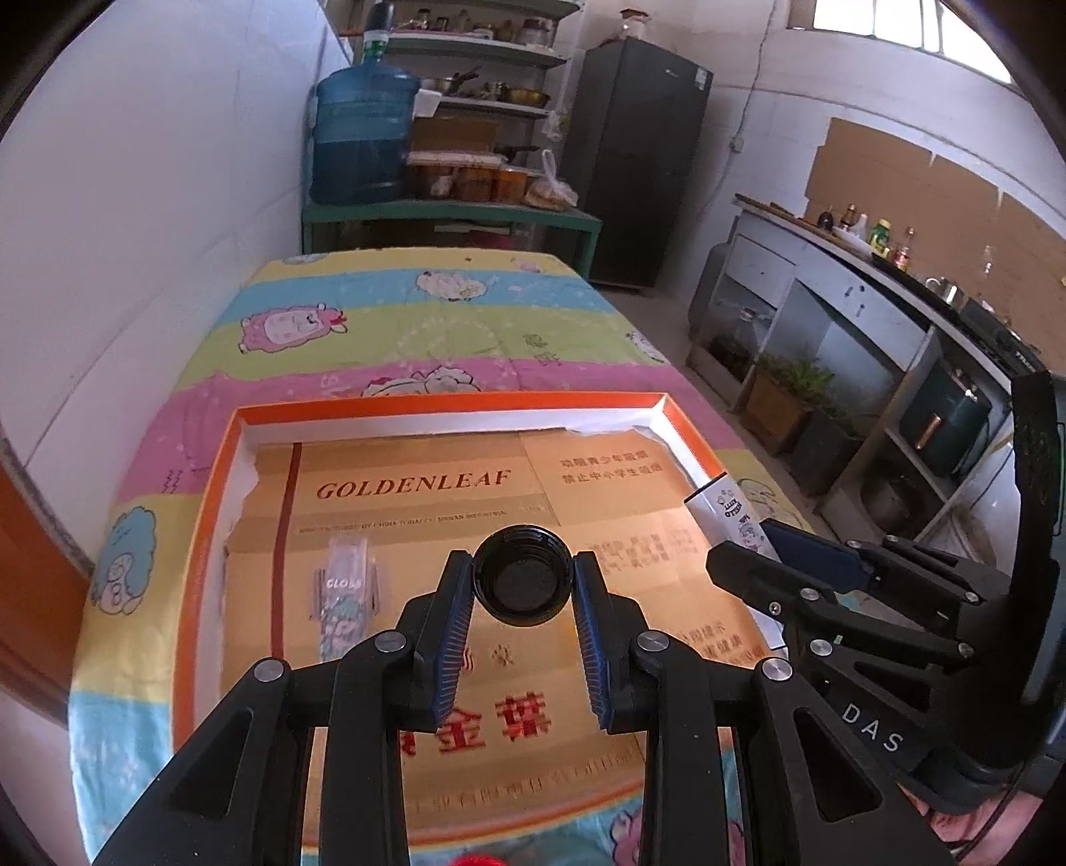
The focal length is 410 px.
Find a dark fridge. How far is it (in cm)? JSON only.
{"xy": [633, 167], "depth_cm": 169.9}
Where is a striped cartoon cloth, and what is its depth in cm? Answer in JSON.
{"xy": [414, 320], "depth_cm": 38.8}
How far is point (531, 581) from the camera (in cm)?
12.2
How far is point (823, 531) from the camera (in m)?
1.024
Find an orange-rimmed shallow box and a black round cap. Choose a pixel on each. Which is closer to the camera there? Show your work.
Orange-rimmed shallow box: at (214, 480), depth ≈ 16.8 cm
Black round cap: at (524, 578), depth ≈ 12.3 cm
Depths: 12.3 < 16.8
Closer: black round cap
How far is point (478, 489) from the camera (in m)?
0.236
